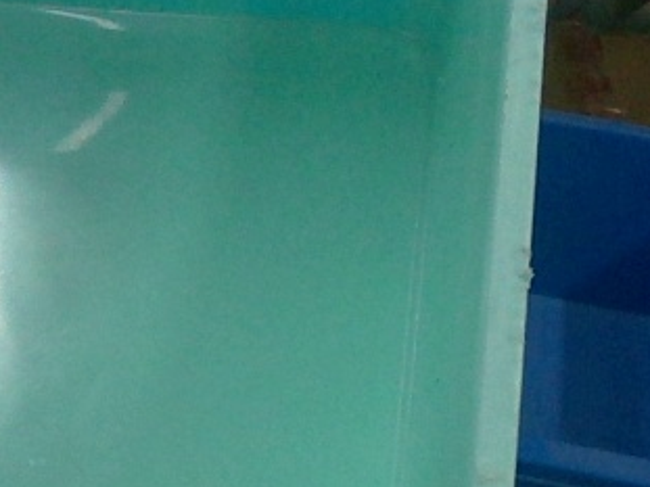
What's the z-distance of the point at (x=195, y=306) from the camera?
180 mm
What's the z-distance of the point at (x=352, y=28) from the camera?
199 mm
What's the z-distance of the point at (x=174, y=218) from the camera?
187 mm
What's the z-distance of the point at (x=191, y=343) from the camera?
177 mm
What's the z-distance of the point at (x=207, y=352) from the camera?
176 mm
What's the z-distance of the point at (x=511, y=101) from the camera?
80 mm
